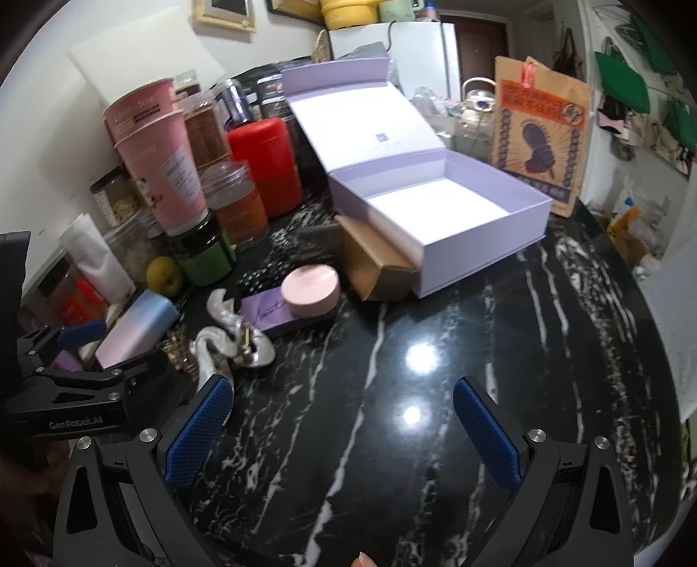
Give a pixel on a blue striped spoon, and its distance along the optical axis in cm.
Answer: blue striped spoon not visible
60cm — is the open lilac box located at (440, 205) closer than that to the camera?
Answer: yes
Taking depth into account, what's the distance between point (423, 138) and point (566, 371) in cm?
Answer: 41.2cm
